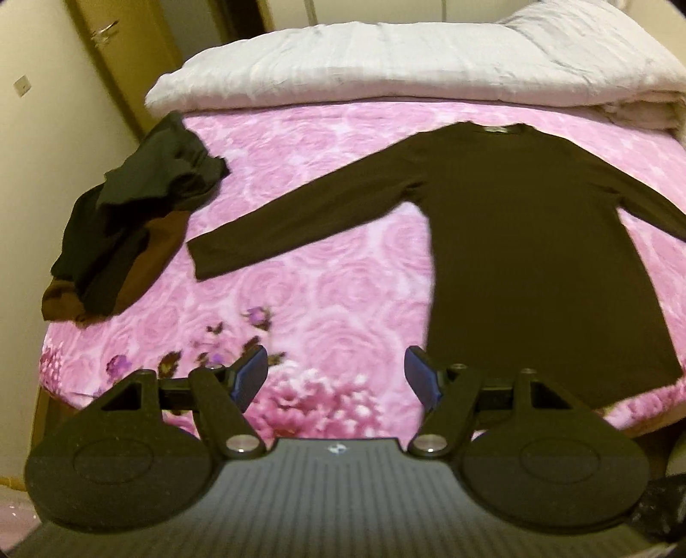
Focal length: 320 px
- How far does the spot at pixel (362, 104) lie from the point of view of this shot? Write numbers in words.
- Seventy-nine centimetres
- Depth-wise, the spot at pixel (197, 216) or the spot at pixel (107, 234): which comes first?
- The spot at pixel (107, 234)
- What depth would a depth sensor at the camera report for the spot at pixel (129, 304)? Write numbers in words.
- Fifty centimetres
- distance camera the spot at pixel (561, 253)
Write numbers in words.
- Forty-four centimetres
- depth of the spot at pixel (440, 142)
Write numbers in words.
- Sixty-four centimetres
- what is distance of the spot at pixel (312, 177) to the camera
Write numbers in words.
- Sixty-five centimetres
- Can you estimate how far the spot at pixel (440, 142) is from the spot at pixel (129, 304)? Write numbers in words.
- Seventy-three centimetres
